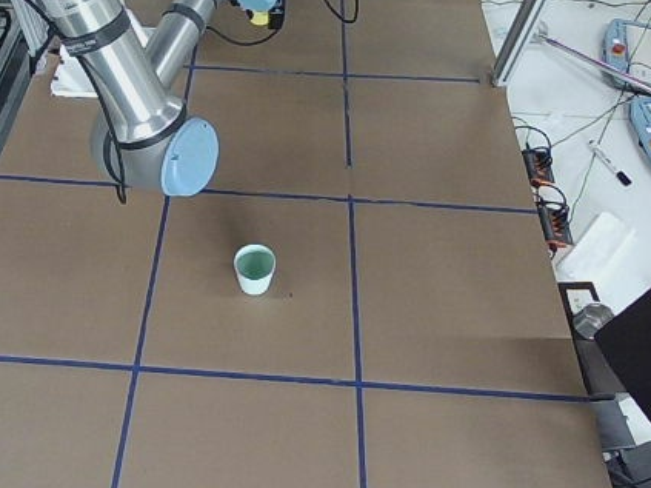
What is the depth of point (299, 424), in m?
0.967
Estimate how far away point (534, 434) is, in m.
0.956
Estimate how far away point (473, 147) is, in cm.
132.4
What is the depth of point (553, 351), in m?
1.038
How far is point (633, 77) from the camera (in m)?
1.545
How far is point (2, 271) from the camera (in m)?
1.134
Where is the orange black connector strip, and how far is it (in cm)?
(556, 219), 128.5 cm
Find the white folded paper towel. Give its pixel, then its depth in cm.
(607, 239), 128.1 cm
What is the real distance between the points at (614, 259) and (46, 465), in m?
1.235
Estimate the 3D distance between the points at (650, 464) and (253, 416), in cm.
71.9
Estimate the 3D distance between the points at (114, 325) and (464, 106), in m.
0.976
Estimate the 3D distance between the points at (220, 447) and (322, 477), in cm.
17.2
